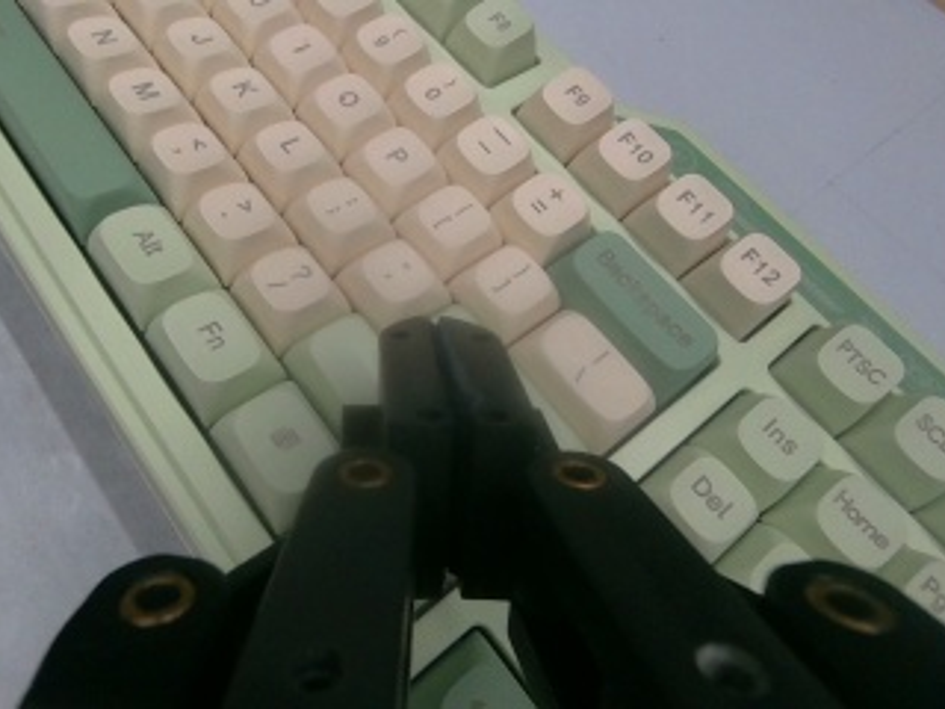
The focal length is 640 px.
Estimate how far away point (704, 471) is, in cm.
11.8
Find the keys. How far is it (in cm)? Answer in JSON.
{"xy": [406, 279], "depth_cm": 12.7}
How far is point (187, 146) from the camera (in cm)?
13.3
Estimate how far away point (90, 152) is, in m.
0.130
